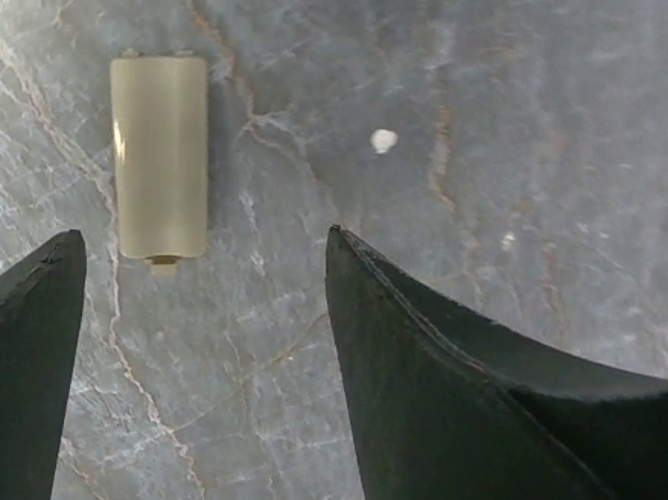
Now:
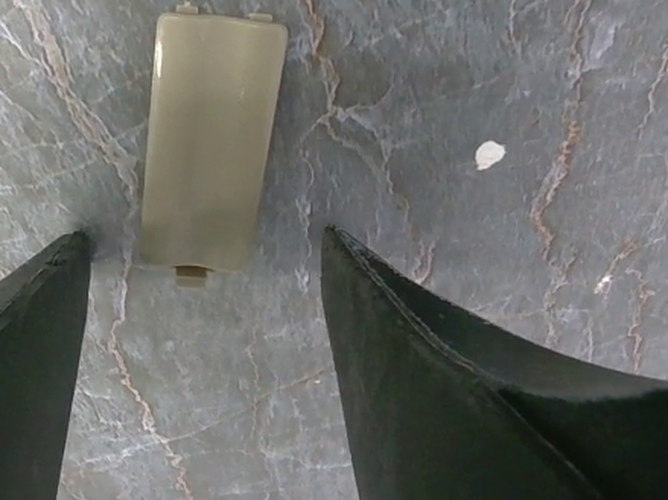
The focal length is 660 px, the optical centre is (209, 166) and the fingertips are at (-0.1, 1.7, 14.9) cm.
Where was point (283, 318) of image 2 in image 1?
[250, 300]
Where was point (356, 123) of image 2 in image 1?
[274, 127]
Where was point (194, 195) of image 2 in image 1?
[153, 196]
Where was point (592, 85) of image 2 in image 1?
[448, 76]
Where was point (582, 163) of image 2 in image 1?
[459, 139]
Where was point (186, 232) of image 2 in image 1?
[151, 228]
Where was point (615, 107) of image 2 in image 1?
[472, 91]
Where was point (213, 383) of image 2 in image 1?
[202, 369]
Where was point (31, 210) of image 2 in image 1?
[33, 226]
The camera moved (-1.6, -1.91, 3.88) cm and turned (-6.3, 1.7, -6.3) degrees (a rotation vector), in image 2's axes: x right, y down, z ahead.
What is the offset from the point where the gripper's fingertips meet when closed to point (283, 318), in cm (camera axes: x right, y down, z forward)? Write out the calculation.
In image 1: (250, 300)
Lens distortion: small
With the camera's turn undone = (250, 300) rotated by (6.3, -1.7, 6.3) degrees = (219, 228)
Shift in y = 228 - 318 = -90 px
Pixels from centre = 228 - 166 = 62 px
Depth = (focal length * move down - pixels from centre * move ahead) / shift = (660 * (-1.91) - 62 * 3.88) / (-90) = (-1260.6 - 240.56) / (-90) = -1501.16 / (-90) = 16.7 cm
Right of the camera = (x - centre x) * depth / focal length = (283 - 209) * 16.7 / 660 = 1.9 cm
Down from the camera = (y - centre y) * depth / focal length = (318 - 166) * 16.7 / 660 = 3.8 cm
From the fingertips = (right, down, depth) - fingertips = (1.9, 3.8, 16.7) - (-0.1, 1.7, 14.9) = (2.0, 2.1, 1.8) cm
If I closed now, would that point be between the fingertips? no
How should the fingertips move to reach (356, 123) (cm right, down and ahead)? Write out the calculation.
In image 1: (274, 127)
Lens distortion: small
With the camera's turn undone = (274, 127) rotated by (6.3, -1.7, 6.3) degrees = (263, 60)
Shift in x = 263 - 356 = -93 px
Pixels from centre = 263 - 209 = 54 px
Depth = (focal length * move right - pixels from centre * move ahead) / shift = (660 * (-1.6) - 54 * 3.88) / (-93) = (-1056 - 209.52) / (-93) = -1265.52 / (-93) = 13.6 cm
Right of the camera = (x - centre x) * depth / focal length = (356 - 209) * 13.6 / 660 = 3.0 cm
Down from the camera = (y - centre y) * depth / focal length = (123 - 166) * 13.6 / 660 = -0.9 cm
From the fingertips = (right, down, depth) - fingertips = (3.0, -0.9, 13.6) - (-0.1, 1.7, 14.9) = (3.1, -2.6, -1.3) cm
If I closed now, would that point be between the fingertips? no
